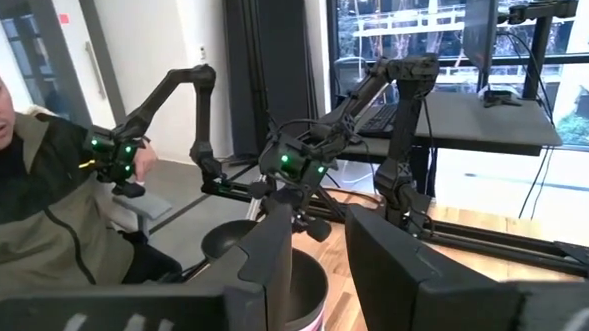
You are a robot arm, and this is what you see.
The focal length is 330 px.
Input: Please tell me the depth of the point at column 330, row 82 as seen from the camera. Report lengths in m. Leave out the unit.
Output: 3.64
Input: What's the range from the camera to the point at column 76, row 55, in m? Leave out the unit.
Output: 3.36
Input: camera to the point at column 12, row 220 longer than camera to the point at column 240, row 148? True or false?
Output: false
